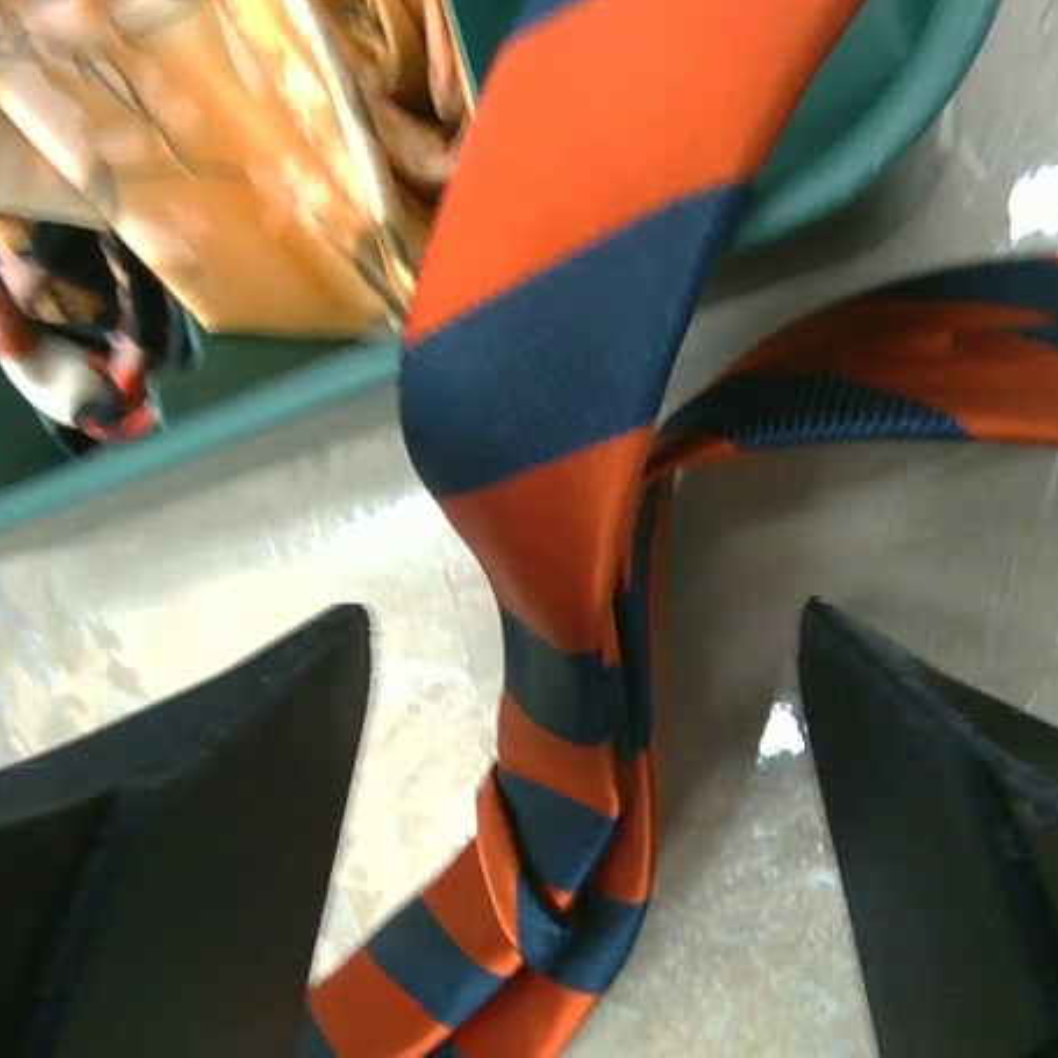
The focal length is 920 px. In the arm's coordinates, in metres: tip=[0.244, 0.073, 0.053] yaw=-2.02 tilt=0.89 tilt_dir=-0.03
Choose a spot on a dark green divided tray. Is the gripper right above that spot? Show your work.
Dark green divided tray: pixel (926, 40)
Spot straight below the gripper: (674, 586)
Gap right in the image ≈ 0.057 m
Gap up in the image ≈ 0.066 m
Image right, in the arm's axes = (cos(yaw), sin(yaw)) = (cos(-2.02), sin(-2.02)) = (-0.434, -0.901)
Image up, in the arm's axes = (-sin(yaw), cos(yaw)) = (0.901, -0.434)
Move = gap right × image right + gap up × image up = 0.057 × (-0.434, -0.901) + 0.066 × (0.901, -0.434) = (0.035, -0.080) m
Target = tip + move = (0.244, 0.073) + (0.035, -0.080) = (0.279, -0.007) m
Length of the move = √(0.035² + (-0.080)²) = 0.087 m
Lined up (within 0.02 m)? 0.087 ≥ 0.02, so no
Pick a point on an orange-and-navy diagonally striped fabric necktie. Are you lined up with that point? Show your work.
Orange-and-navy diagonally striped fabric necktie: pixel (926, 354)
Spot straight below the gripper: (674, 586)
Gap right in the image ≈ 0.050 m
Gap up in the image ≈ 0.043 m
Image right, in the arm's axes = (cos(yaw), sin(yaw)) = (cos(-2.02), sin(-2.02)) = (-0.434, -0.901)
Image up, in the arm's axes = (-sin(yaw), cos(yaw)) = (0.901, -0.434)
Move = gap right × image right + gap up × image up = 0.050 × (-0.434, -0.901) + 0.043 × (0.901, -0.434) = (0.017, -0.064) m
Target = tip + move = (0.244, 0.073) + (0.017, -0.064) = (0.261, 0.009) m
Length of the move = √(0.017² + (-0.064)²) = 0.066 m
Lined up (within 0.02 m)? 0.066 ≥ 0.02, so no
